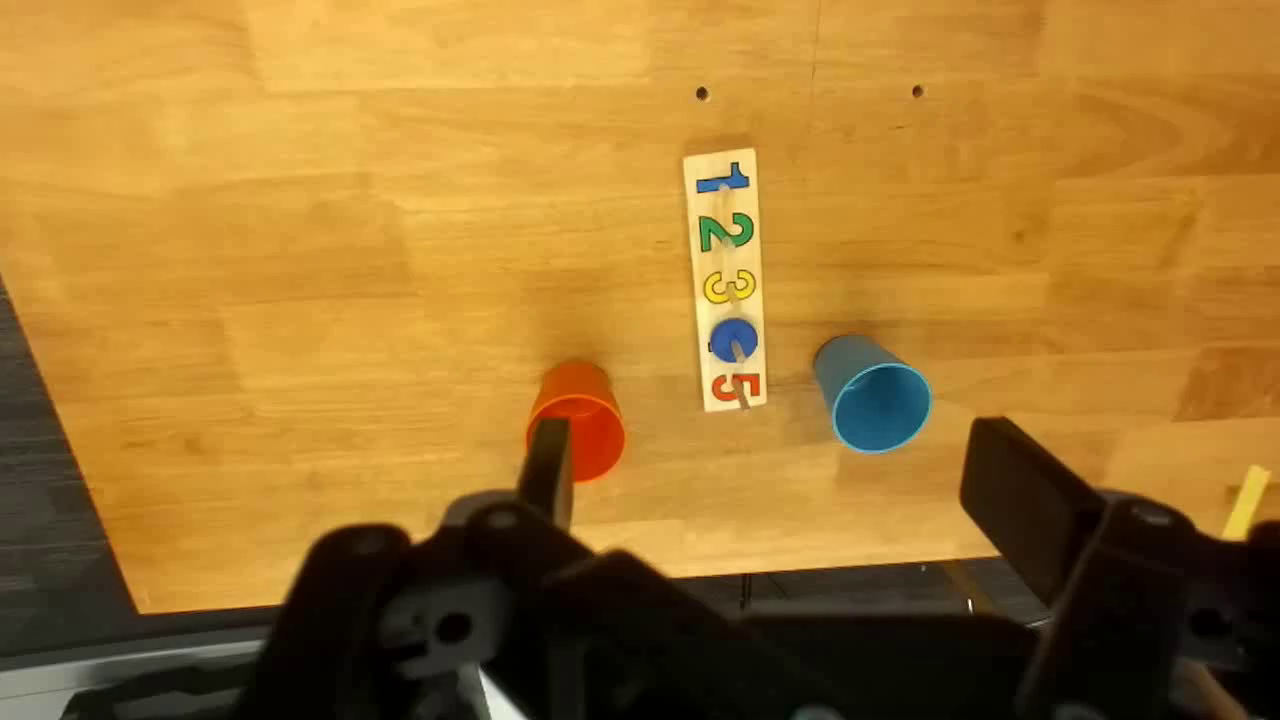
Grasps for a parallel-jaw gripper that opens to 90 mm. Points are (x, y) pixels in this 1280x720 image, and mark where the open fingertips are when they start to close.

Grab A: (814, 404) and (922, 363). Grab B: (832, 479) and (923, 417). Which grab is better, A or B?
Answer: A

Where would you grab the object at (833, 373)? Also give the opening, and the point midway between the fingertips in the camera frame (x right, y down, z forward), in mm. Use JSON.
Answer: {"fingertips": [[823, 427], [919, 361]], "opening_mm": 90, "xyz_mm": [182, 25, 584]}

